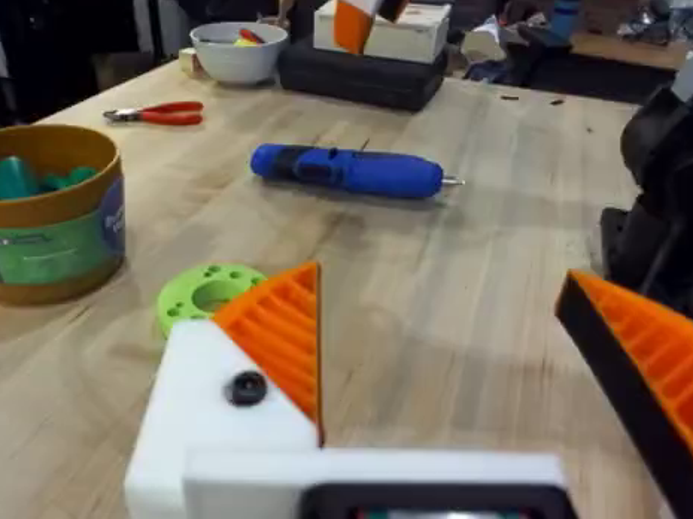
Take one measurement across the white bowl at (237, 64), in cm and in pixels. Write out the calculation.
Actual size ≈ 12.2 cm
Edge pixels: (197, 53), (277, 53)
Apparent size = 277 − 197 = 80 px
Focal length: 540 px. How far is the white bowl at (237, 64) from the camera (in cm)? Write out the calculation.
Distance = focal length × actual size / apparent size = 540 × 12.2 / 80 = 82.3 cm
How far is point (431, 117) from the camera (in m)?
0.779
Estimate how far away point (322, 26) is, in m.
0.814
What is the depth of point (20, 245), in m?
0.382
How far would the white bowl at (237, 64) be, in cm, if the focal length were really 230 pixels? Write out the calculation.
Distance = focal length × actual size / apparent size = 230 × 12.2 / 80 = 35.1 cm
